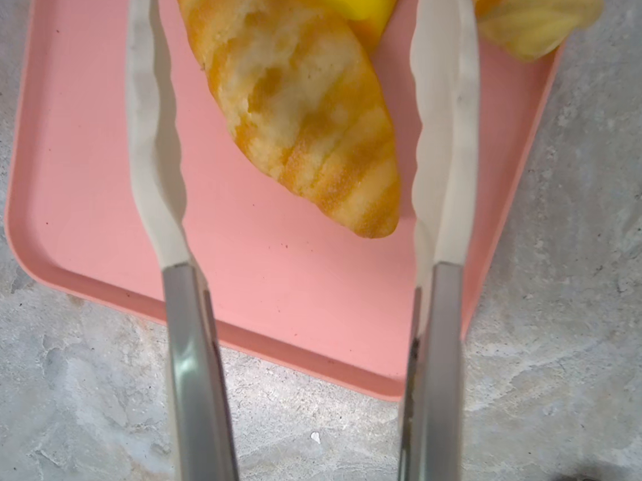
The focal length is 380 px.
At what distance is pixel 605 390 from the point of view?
20.2 centimetres

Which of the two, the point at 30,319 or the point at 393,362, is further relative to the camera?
the point at 30,319

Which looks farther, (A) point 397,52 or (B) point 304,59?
(A) point 397,52

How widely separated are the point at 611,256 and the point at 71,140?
1.010 feet

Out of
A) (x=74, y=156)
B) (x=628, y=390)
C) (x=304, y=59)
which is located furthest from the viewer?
(x=74, y=156)

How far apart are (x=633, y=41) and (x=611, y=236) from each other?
0.293ft

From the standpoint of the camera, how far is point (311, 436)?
0.221m

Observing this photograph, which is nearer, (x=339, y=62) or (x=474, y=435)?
(x=339, y=62)

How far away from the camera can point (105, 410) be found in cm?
23.7

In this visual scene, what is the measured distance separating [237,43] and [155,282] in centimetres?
13.2

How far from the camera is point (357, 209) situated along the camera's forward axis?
0.580ft

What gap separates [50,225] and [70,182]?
2.8cm

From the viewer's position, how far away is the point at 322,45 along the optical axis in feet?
0.524

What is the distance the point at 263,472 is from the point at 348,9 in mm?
240

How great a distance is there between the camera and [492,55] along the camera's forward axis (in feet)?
0.675

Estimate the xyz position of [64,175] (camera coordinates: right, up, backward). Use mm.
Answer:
(-152, 35, -235)

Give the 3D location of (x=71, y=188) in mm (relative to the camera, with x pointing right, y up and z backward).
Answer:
(-148, 28, -234)

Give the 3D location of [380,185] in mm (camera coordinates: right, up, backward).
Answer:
(26, 21, -174)

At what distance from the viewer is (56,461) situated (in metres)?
0.241

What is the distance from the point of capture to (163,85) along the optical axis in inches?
3.66

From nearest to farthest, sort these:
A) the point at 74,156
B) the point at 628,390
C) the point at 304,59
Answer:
the point at 304,59 → the point at 628,390 → the point at 74,156

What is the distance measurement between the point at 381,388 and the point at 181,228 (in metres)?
0.161

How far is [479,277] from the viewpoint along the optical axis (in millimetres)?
199
